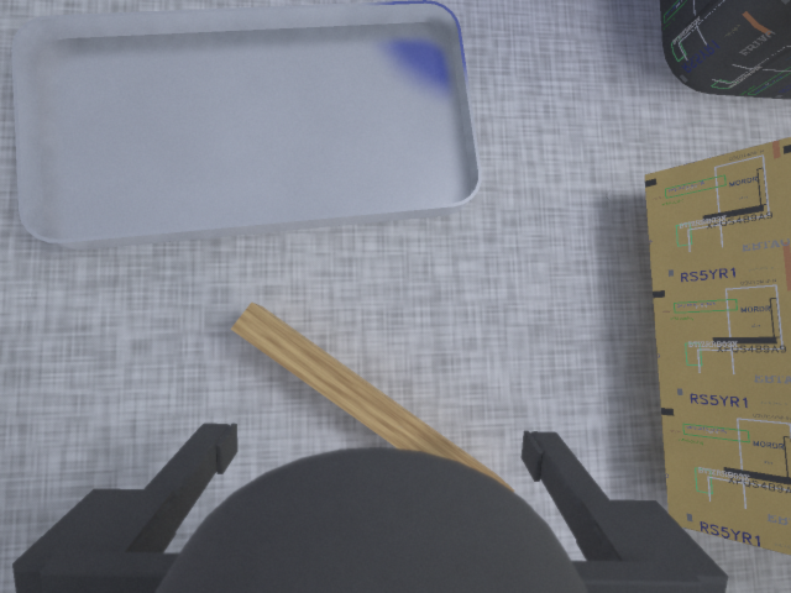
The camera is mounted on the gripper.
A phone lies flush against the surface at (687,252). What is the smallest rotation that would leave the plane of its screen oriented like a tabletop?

about 53°

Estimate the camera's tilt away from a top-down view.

about 8°

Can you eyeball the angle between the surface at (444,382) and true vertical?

about 90°

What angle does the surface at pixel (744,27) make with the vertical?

about 0°

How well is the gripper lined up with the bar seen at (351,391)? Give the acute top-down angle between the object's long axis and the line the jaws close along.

about 34°

